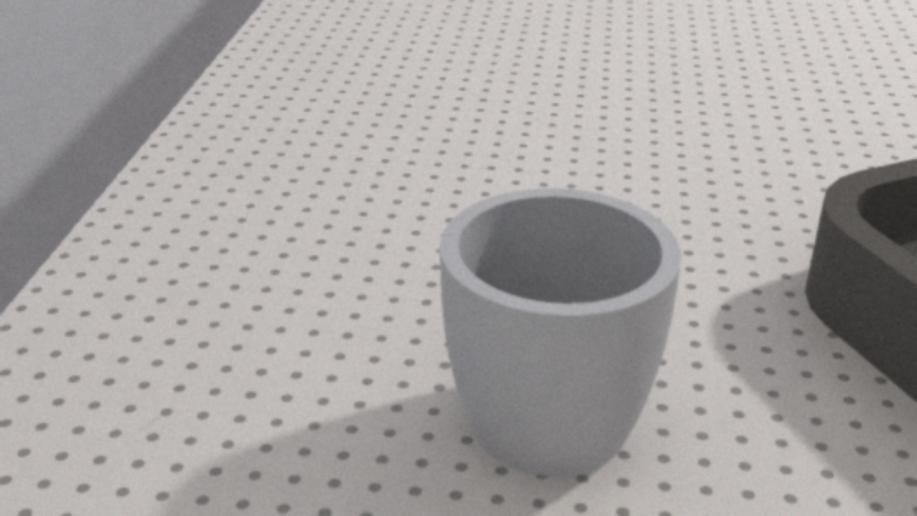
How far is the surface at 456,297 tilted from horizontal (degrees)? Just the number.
89

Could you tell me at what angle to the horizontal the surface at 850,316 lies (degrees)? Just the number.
90

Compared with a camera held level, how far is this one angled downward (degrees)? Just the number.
32

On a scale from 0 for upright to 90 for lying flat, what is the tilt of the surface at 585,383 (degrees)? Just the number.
5

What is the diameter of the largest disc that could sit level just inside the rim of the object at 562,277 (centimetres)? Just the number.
4.3

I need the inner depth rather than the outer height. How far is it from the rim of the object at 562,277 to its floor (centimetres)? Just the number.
4.0

